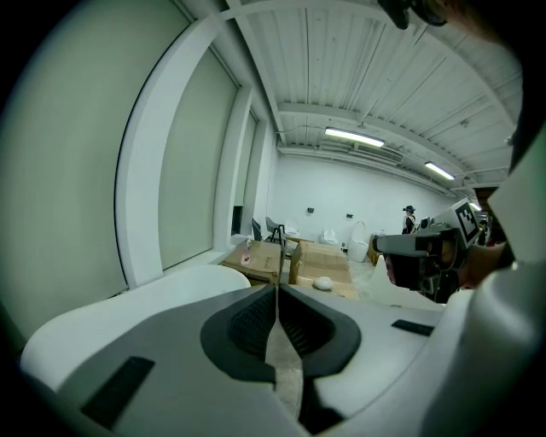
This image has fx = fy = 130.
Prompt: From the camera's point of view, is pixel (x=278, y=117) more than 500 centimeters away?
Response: no

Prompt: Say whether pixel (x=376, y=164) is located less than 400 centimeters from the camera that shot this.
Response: yes

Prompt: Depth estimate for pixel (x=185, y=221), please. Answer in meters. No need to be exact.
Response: 1.07 meters

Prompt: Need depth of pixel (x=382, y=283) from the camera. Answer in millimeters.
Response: 1428 millimeters

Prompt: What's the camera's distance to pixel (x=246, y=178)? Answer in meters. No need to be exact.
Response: 2.25 meters

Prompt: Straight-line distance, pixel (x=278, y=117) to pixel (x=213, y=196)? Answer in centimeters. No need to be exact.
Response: 199 centimeters

